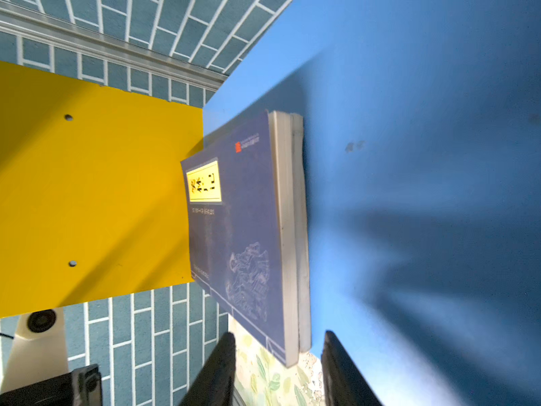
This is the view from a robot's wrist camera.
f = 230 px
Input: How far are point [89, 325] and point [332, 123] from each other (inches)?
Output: 24.0 in
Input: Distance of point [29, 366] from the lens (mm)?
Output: 204 mm
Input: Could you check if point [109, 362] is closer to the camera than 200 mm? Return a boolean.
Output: false
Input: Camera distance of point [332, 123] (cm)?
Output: 12.1 cm
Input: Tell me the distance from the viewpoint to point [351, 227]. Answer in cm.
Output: 11.1 cm
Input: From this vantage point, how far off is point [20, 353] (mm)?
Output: 207 mm
